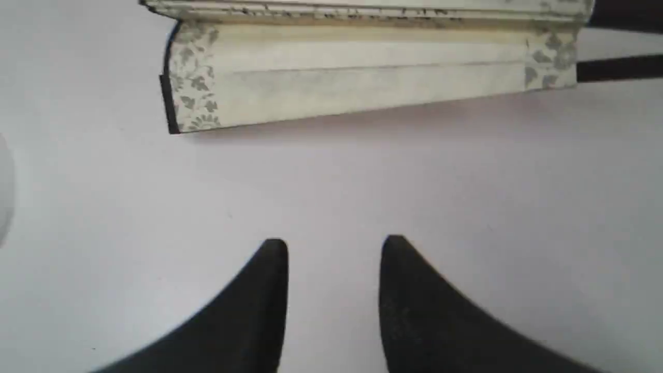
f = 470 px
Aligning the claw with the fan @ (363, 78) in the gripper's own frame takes 1.6 centimetres right and 3.2 centimetres up.
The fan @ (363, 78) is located 11.0 centimetres from the end effector's fingertips.
